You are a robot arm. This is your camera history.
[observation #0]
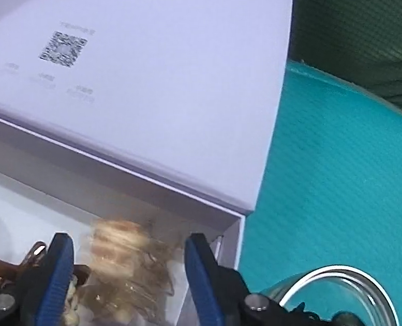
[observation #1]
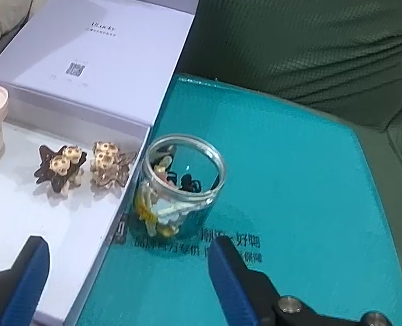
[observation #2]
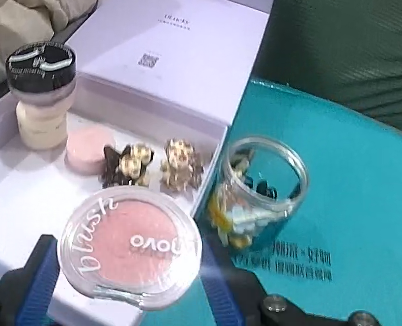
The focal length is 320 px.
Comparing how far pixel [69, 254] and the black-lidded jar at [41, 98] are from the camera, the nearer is pixel [69, 254].
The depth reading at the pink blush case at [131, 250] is 11.4 cm.
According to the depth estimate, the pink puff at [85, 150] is 29.5 cm from the camera.
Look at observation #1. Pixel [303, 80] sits 59.2 cm from the camera.
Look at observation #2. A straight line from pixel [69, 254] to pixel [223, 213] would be 17.2 cm long.
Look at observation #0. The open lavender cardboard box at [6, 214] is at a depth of 15.1 cm.
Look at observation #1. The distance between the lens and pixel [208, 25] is 50.9 cm.
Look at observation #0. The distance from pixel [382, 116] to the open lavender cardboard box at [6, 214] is 36.1 cm.
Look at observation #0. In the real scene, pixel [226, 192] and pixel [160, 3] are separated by 10.9 cm, point to point.
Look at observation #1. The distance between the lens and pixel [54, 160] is 28.5 cm.
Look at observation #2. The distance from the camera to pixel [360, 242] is 32.5 cm.
